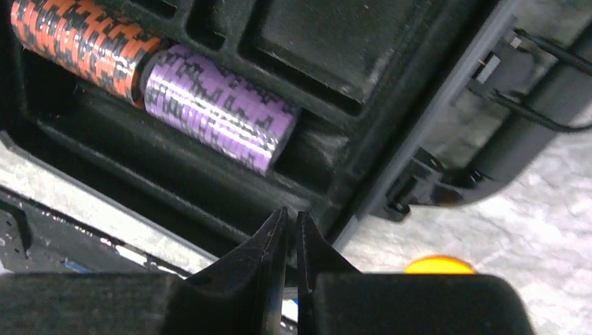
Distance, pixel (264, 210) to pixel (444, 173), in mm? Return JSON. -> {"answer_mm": 110}
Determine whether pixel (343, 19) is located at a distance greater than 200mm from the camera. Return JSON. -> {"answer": false}
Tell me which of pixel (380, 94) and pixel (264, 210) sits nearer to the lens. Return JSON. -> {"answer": "pixel (380, 94)"}
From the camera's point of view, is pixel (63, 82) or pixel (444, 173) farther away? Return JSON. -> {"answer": "pixel (63, 82)"}
